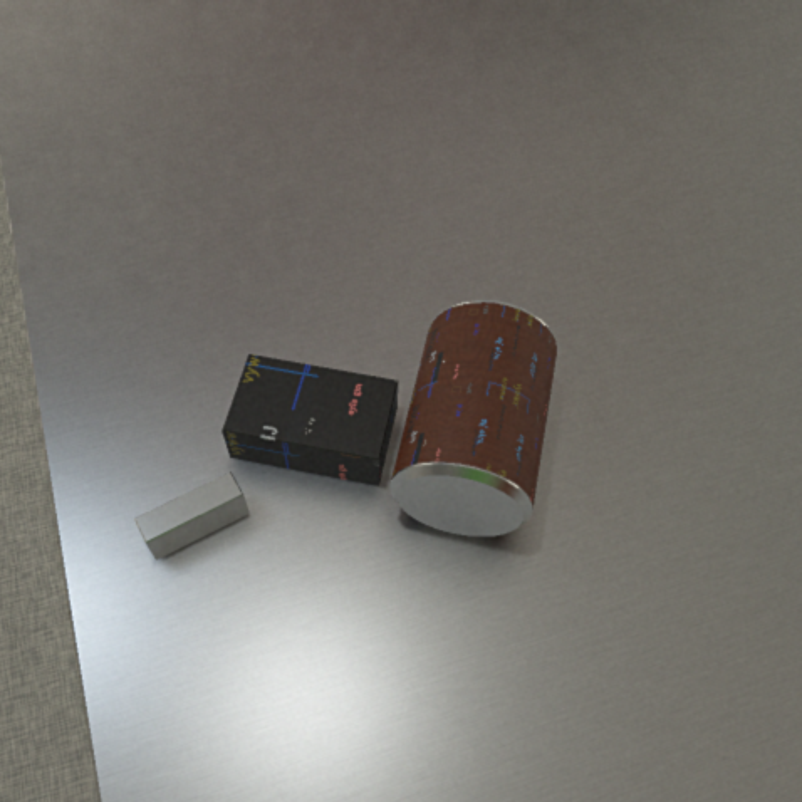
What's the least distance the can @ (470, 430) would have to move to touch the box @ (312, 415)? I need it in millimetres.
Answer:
10 mm
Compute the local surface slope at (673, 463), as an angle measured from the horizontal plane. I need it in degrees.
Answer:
0°
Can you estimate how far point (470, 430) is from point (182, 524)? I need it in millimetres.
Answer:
158 mm
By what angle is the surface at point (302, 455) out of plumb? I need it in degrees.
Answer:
0°
